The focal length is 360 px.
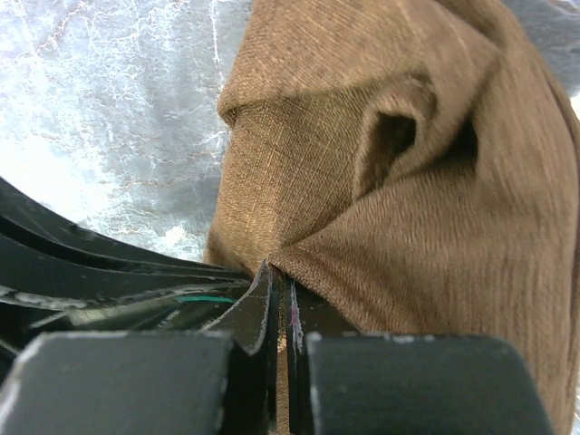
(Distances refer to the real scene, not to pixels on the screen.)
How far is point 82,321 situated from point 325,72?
112 mm

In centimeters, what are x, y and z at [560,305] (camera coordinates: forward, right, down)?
(9.1, 7.1, 2.3)

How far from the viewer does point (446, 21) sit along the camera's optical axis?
87 millimetres

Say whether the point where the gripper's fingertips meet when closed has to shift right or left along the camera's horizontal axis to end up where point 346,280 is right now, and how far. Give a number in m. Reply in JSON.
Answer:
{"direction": "right", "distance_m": 0.020}

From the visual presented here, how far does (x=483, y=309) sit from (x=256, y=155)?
88 millimetres

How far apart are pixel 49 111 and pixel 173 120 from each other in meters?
0.108

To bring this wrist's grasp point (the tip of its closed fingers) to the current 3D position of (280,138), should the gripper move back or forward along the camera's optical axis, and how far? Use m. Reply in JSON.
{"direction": "back", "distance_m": 0.025}

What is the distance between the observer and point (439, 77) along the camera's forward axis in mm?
87

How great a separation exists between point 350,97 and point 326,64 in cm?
1.2

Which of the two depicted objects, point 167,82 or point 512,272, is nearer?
point 512,272

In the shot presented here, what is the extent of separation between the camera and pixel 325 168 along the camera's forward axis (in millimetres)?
123

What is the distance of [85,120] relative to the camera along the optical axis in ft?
0.658

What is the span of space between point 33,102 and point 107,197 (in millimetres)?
74

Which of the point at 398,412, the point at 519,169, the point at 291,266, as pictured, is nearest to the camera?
the point at 398,412

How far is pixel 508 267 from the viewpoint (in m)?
0.093

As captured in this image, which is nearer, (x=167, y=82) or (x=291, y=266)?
(x=291, y=266)

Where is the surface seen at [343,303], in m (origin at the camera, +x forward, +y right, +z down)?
(0.103, 0.016, 0.025)

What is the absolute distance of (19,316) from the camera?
0.102 metres

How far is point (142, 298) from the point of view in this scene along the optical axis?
128mm

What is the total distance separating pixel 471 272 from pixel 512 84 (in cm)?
4.9

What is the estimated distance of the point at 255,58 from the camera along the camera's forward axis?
0.384ft

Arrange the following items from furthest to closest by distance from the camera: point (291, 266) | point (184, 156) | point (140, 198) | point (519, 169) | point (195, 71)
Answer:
point (140, 198) > point (184, 156) > point (195, 71) > point (291, 266) > point (519, 169)

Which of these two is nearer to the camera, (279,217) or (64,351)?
(64,351)

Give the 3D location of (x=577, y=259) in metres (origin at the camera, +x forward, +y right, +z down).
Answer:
(0.091, 0.075, 0.011)

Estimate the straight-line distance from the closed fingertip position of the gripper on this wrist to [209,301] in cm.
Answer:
3.7

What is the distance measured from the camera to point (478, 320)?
0.320ft

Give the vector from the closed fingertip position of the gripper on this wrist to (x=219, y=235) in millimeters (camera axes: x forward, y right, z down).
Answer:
(14, -30, -13)
